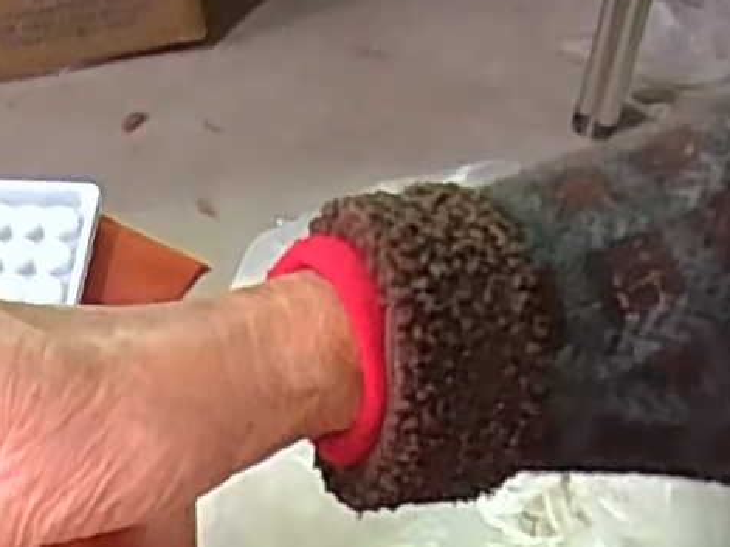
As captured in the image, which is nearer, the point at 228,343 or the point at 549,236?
the point at 228,343

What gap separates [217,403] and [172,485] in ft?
0.076

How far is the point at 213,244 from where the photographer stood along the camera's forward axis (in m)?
1.136

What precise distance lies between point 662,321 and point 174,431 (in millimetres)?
132

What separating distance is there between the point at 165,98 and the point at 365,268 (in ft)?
3.056

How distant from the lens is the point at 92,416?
289mm

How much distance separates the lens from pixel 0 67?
123.4cm

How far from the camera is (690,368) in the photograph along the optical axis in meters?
0.335

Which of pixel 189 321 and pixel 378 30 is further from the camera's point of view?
pixel 378 30

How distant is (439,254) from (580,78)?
0.948 meters

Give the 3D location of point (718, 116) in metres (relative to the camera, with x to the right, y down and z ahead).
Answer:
(0.102, -0.046, 0.362)

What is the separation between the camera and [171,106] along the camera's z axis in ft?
3.947

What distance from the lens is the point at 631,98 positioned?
1.205 m

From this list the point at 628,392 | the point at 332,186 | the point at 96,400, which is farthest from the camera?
the point at 332,186

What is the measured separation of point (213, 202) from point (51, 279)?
2.420ft

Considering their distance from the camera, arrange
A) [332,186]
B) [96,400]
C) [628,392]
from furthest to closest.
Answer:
[332,186]
[628,392]
[96,400]

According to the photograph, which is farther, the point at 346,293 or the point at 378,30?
the point at 378,30

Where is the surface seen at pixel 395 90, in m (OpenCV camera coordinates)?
(0.031, -0.185, 1.220)

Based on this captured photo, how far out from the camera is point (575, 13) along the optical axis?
129.5cm

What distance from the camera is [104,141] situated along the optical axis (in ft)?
3.847

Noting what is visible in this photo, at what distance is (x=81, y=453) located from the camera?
0.951 ft

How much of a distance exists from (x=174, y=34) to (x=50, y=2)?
0.137 metres

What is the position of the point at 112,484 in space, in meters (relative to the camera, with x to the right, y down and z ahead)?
(-0.061, 0.051, 0.294)
